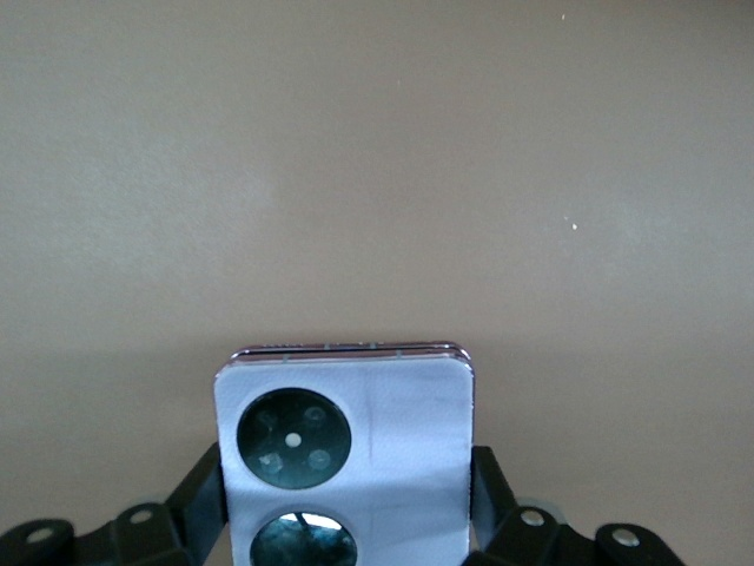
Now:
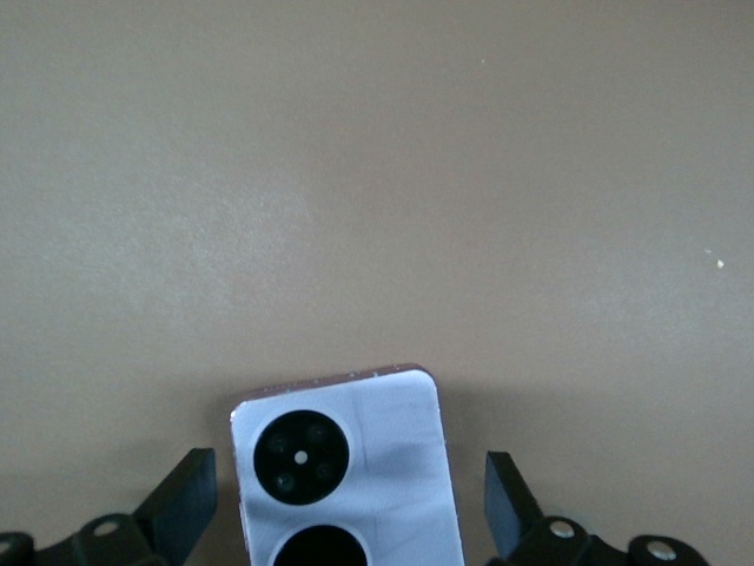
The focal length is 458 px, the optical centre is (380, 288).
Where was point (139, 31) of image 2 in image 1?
[135, 73]
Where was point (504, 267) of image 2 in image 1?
[419, 237]
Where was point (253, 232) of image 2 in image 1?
[236, 223]
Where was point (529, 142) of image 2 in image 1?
[435, 144]
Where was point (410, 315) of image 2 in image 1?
[353, 276]
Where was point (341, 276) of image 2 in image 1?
[302, 251]
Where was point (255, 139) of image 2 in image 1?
[231, 153]
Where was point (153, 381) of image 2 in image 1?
[175, 333]
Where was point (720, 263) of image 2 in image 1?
[574, 226]
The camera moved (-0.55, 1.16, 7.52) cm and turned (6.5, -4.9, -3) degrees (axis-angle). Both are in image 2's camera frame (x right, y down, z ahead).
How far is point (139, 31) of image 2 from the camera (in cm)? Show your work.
Same point in image 1: (135, 73)
Lens distortion: small
Without the rotation = (135, 73) rotated by (-6.5, 4.9, 3) degrees = (202, 130)
Shift in y = 130 - 31 = 99 px
Pixels from centre = 130 - 288 = -158 px
Depth = (focal length * move down - pixels from centre * move ahead) / shift = (458 * 1.16 - (-158) * 7.52) / 99 = (531.28 - (-1188.16)) / 99 = 1719.44 / 99 = 17.4 cm
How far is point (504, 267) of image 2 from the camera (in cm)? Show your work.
Same point in image 1: (419, 237)
Lens distortion: small
Without the rotation = (419, 237) rotated by (-6.5, 4.9, 3) degrees = (460, 292)
Shift in x = 460 - 504 = -44 px
Pixels from centre = 460 - 380 = 80 px
Depth = (focal length * move right - pixels from centre * move ahead) / shift = (458 * (-0.55) - 80 * 7.52) / (-44) = (-251.9 - 601.6) / (-44) = -853.5 / (-44) = 19.4 cm
